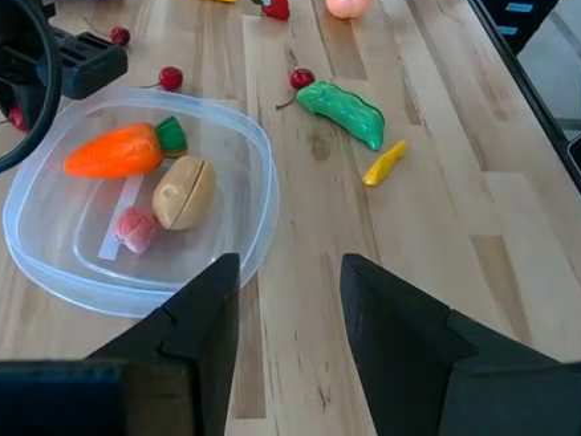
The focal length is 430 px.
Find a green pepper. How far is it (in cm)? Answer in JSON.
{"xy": [328, 102], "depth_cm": 38.8}
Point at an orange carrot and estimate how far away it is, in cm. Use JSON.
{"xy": [128, 151], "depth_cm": 30.5}
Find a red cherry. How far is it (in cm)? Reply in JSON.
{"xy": [118, 31], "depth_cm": 42.2}
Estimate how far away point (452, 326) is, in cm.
6.8
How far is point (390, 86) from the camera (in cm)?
44.5
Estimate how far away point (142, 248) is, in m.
0.292
